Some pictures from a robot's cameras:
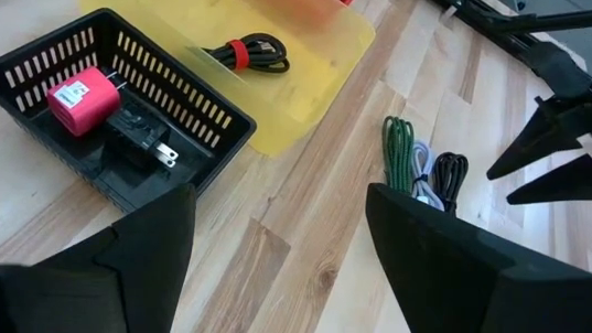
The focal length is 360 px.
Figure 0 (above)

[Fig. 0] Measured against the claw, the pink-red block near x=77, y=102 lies left.
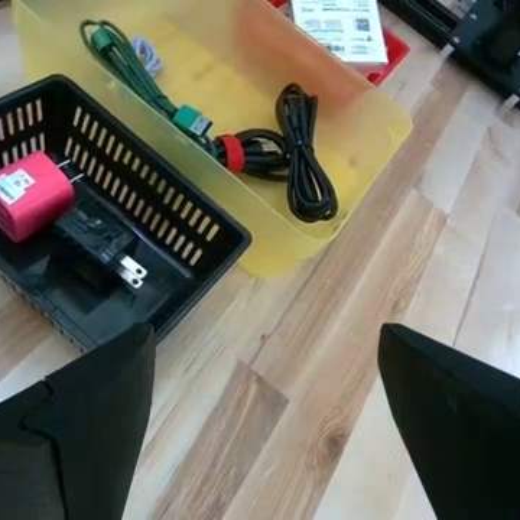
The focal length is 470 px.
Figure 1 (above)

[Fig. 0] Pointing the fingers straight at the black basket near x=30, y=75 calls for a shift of 0.166 metres to the left and 0.011 metres up.
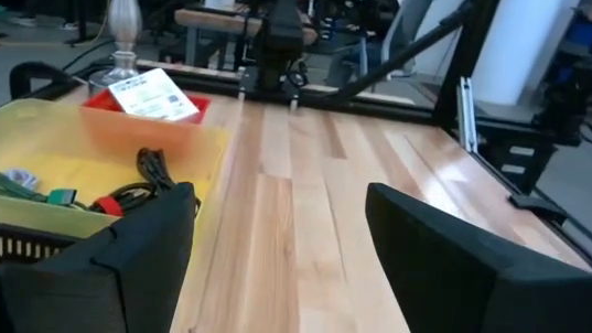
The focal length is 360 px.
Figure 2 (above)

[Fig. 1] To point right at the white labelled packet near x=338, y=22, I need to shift 0.092 metres to the right and 0.119 metres up.
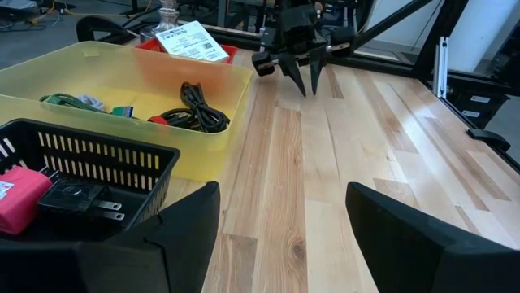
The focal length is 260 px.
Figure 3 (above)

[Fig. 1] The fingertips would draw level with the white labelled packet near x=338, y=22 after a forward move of 0.389 metres.
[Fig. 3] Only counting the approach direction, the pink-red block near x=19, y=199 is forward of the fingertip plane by 0.073 metres.
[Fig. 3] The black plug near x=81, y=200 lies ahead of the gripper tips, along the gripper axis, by 0.078 metres.
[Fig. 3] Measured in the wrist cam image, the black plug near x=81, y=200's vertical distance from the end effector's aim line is 0.050 metres down.
